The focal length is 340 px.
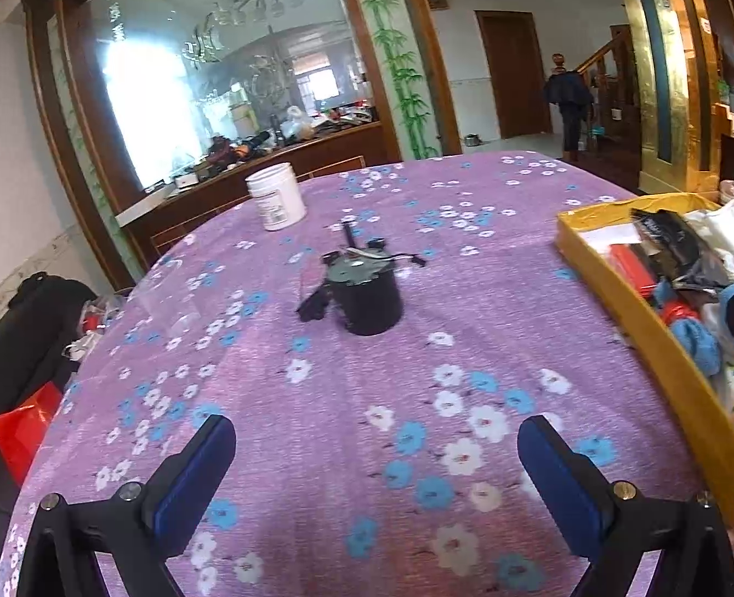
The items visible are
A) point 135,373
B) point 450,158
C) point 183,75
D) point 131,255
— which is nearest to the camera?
point 135,373

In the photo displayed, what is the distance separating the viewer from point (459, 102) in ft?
13.082

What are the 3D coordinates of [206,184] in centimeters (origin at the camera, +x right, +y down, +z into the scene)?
(-62.4, -45.3, 115.9)

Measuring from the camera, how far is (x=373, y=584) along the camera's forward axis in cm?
11.8

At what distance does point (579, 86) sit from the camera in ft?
6.896

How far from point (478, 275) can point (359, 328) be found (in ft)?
0.414

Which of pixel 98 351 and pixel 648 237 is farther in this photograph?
pixel 98 351

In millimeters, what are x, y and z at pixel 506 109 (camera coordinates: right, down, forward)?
(1978, -2761, 4013)

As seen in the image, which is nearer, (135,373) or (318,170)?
(135,373)

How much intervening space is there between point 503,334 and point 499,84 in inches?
198.77

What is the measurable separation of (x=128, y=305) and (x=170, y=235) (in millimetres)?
926

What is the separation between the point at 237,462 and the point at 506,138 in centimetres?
519.7

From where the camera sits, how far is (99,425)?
263mm

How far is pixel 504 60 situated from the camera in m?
3.629

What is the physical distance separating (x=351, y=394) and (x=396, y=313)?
8.4 cm

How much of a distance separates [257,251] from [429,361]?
1.264ft

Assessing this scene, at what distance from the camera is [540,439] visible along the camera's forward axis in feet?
0.281

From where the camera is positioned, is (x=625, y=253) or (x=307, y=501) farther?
(x=625, y=253)

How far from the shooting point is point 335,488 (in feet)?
0.563

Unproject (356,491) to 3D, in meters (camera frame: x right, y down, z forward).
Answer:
(-0.007, 0.107, 0.167)

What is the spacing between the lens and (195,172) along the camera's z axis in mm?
1213

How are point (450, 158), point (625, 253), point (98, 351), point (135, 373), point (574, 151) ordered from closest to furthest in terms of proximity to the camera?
1. point (625, 253)
2. point (135, 373)
3. point (98, 351)
4. point (450, 158)
5. point (574, 151)

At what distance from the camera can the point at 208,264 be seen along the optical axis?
555 mm
